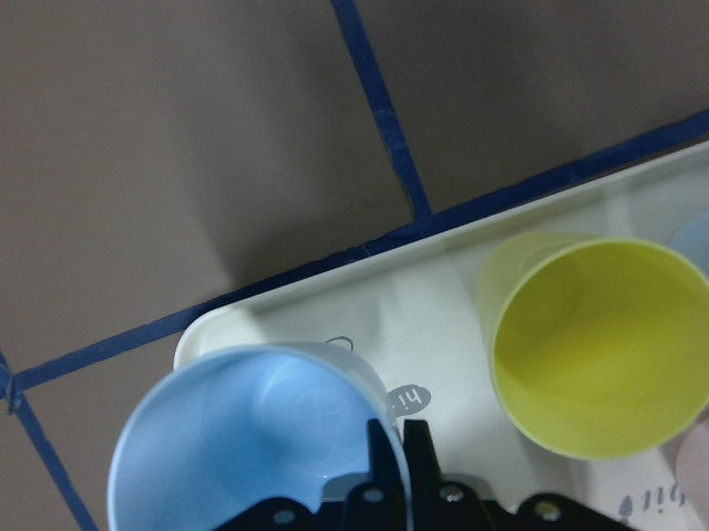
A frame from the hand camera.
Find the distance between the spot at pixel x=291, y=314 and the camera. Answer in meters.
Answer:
About 0.254m
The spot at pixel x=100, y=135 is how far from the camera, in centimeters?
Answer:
About 24.6cm
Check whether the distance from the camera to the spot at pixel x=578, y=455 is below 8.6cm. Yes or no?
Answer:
No
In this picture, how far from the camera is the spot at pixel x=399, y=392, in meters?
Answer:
About 0.259m
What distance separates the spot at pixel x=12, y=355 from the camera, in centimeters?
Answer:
About 27.1cm
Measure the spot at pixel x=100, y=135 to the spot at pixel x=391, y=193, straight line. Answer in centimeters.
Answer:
About 14.2cm
